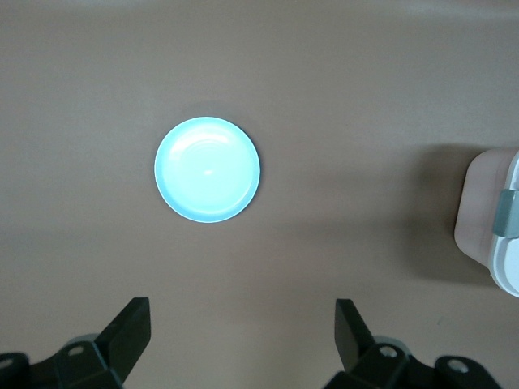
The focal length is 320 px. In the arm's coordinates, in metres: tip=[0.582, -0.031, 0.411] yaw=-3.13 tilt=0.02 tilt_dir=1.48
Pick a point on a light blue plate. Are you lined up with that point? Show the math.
Light blue plate: at (206, 160)
Going straight down, the gripper lands at: (257, 208)
Offset right in the image: about -0.088 m
Offset up in the image: about 0.089 m
Image right, in the arm's axes = (cos(yaw), sin(yaw)) = (cos(-3.13), sin(-3.13)) = (-1.000, -0.012)
Image up, in the arm's axes = (-sin(yaw), cos(yaw)) = (0.012, -1.000)
Move = offset right * image right + offset up * image up = -0.088 * (-1.000, -0.012) + 0.089 * (0.012, -1.000) = (0.089, -0.088) m
Target = tip + move = (0.582, -0.031) + (0.089, -0.088) = (0.671, -0.119) m
Distance to move = sqrt(0.089^2 + (-0.088)^2) = 0.125 m
Lined up (within 0.02 m)? 0.125 >= 0.02, so no
